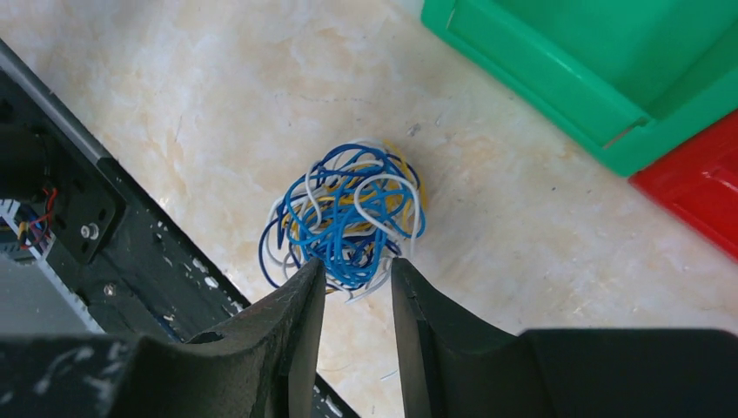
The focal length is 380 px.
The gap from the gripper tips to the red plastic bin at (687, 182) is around 5.0 in.
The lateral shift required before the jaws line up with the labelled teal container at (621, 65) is 5.0 in right.
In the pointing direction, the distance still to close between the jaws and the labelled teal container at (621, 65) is 3.5 in.
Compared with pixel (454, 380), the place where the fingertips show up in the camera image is higher.
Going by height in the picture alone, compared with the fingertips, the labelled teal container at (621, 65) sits higher.
